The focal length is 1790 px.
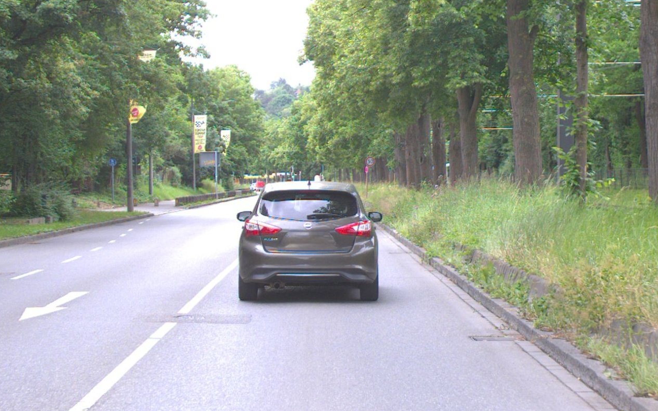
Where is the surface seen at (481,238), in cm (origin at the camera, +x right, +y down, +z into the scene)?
(267, 56, 3123)

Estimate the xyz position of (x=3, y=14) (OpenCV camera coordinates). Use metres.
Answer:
(-8.22, -4.78, 45.25)

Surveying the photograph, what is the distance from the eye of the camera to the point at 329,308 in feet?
69.4

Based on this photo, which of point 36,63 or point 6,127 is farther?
point 6,127

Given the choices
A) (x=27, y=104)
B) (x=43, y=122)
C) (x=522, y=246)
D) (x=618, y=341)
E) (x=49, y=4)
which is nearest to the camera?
(x=618, y=341)

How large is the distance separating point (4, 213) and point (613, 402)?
1682 inches

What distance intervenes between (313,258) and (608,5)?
43.3ft

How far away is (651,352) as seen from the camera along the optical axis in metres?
12.1

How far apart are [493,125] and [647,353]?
1778 inches

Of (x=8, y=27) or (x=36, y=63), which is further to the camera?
(x=36, y=63)

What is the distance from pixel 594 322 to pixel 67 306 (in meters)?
8.29

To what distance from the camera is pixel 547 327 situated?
55.6 feet

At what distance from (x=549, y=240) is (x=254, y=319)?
4418 mm

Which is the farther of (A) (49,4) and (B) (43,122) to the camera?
(B) (43,122)

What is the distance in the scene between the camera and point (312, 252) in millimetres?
21252

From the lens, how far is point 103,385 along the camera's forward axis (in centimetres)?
1315

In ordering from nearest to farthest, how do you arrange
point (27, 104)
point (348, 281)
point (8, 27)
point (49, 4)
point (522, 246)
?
point (348, 281) < point (522, 246) < point (8, 27) < point (49, 4) < point (27, 104)

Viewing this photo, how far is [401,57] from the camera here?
54.5 meters

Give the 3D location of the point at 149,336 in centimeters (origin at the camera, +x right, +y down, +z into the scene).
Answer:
(-172, 125, 1720)

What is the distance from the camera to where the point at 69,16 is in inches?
1810

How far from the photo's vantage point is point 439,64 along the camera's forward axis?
172ft

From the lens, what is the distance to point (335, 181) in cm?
2269

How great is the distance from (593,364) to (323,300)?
894cm
